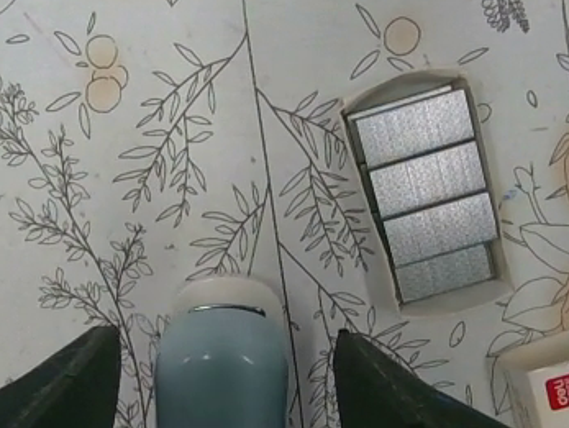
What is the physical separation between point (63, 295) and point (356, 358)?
87 millimetres

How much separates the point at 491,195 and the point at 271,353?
7.1cm

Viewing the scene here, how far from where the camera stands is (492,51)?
6.69 inches

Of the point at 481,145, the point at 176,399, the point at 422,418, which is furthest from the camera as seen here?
the point at 481,145

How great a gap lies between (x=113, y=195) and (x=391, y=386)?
0.10 meters

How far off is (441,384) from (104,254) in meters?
0.10

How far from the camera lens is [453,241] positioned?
0.534 ft

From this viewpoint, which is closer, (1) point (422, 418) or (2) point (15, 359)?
(1) point (422, 418)

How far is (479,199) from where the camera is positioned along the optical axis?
0.16 metres

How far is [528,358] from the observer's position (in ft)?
0.56

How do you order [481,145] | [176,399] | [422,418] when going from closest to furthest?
1. [422,418]
2. [176,399]
3. [481,145]

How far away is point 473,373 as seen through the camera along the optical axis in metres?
0.18

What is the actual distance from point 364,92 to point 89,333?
0.09 metres

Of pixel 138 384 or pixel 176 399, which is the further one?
pixel 138 384

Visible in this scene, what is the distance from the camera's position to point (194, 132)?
0.17 meters

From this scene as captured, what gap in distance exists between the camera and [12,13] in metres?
0.16

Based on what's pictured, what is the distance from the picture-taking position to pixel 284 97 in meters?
0.17

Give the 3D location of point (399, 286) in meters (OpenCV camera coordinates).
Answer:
(0.029, 0.019, 0.166)

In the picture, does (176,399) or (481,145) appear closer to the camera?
(176,399)

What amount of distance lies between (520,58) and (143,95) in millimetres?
96

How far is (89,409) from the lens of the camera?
113mm

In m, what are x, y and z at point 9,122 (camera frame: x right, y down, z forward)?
(-0.072, -0.024, 0.164)

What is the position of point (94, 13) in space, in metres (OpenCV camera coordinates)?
(-0.048, -0.050, 0.163)
